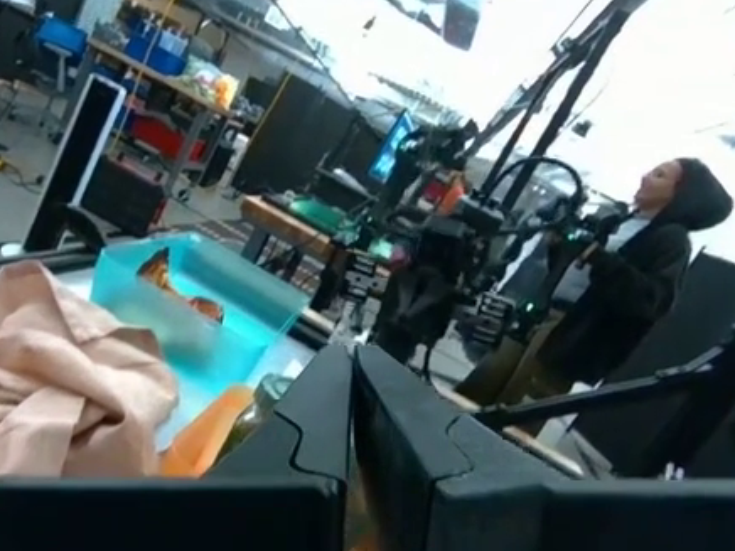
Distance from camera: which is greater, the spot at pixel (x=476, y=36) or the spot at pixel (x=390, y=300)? The spot at pixel (x=476, y=36), it's more distant.
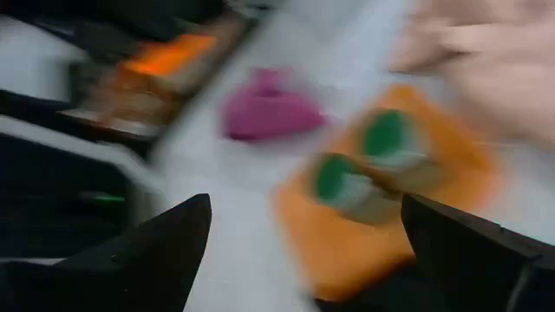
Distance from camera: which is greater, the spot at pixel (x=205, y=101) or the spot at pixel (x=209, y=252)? The spot at pixel (x=205, y=101), it's more distant.
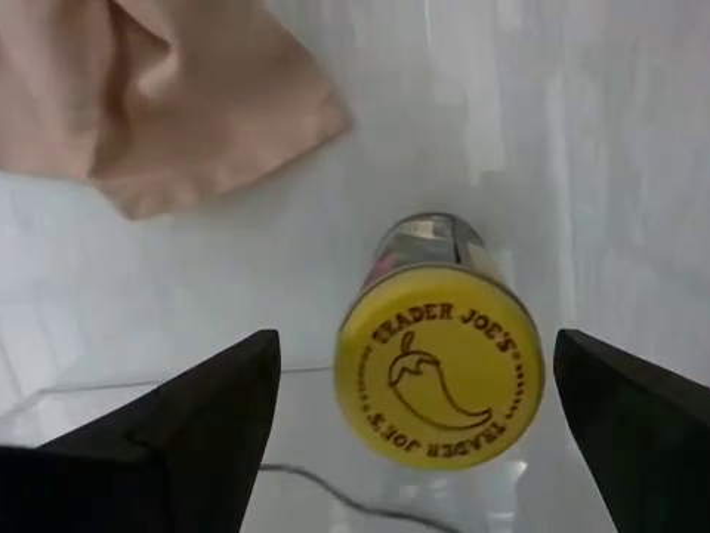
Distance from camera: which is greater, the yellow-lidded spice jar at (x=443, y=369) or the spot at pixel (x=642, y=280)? The spot at pixel (x=642, y=280), it's more distant.
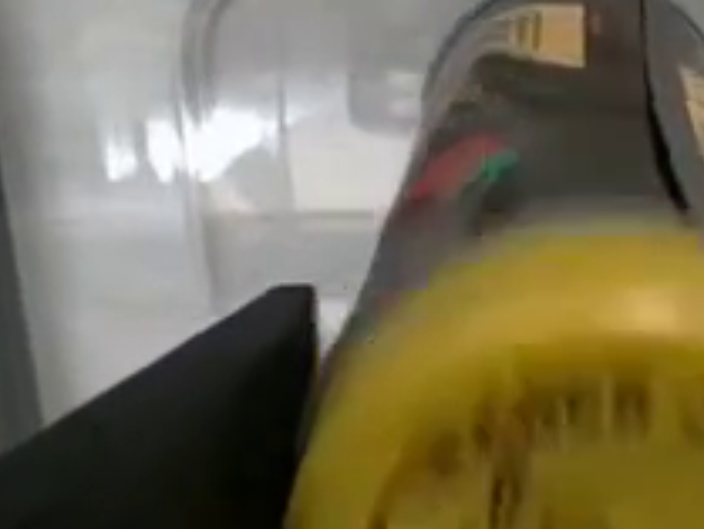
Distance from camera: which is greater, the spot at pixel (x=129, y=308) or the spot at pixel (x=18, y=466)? The spot at pixel (x=129, y=308), it's more distant.
